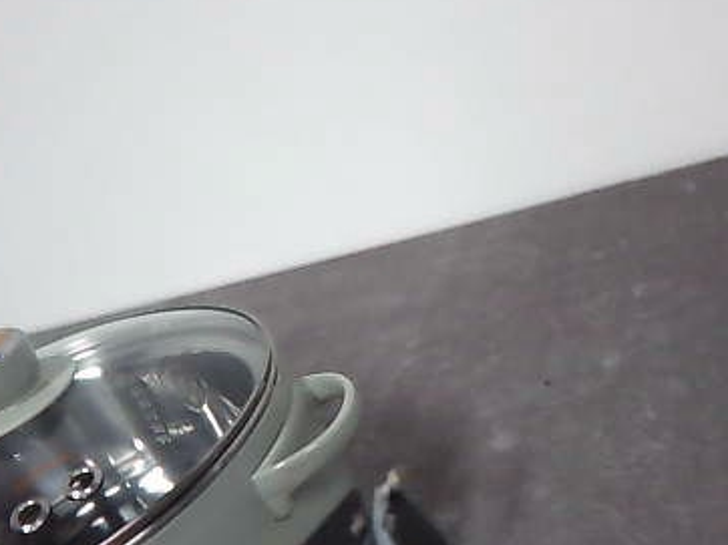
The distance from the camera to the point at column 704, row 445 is 458 mm.
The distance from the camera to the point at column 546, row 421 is 527 mm.
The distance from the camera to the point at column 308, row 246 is 907 mm.
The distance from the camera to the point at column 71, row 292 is 1009 mm.
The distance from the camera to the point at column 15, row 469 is 412 mm.
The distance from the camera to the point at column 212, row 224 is 919 mm.
